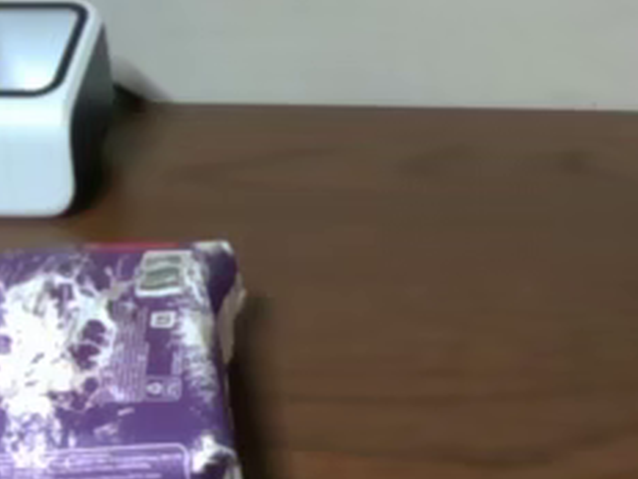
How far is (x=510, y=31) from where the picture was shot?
0.57 m

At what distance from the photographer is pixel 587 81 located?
0.58 meters

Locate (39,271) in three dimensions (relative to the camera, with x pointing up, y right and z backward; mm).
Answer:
(-11, -101, -332)

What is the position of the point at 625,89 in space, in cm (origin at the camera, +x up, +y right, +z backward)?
(9.9, 20.3, -57.9)

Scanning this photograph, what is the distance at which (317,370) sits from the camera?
0.37 metres

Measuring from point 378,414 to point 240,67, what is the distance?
320 millimetres

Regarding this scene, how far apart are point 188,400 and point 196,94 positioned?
371 mm

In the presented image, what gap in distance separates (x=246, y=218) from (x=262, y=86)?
15.4cm

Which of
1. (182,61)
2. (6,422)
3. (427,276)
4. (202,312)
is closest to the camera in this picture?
(6,422)

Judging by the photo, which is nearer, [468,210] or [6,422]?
[6,422]

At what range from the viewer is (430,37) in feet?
1.89

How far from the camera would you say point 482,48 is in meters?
0.57

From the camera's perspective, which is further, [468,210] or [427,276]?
[468,210]

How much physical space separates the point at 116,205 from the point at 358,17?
198mm

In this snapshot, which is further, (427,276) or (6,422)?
(427,276)

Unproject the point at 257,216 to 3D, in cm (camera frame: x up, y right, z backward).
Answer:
(1.3, -3.2, -48.4)

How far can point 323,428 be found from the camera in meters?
0.34

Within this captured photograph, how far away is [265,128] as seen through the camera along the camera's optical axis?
0.58m

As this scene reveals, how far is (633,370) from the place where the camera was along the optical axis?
36.3cm

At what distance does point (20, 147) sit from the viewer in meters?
0.47

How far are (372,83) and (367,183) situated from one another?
4.39 inches

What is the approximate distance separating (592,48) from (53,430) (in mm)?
432

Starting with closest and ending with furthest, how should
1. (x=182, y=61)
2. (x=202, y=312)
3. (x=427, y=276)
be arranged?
(x=202, y=312) → (x=427, y=276) → (x=182, y=61)
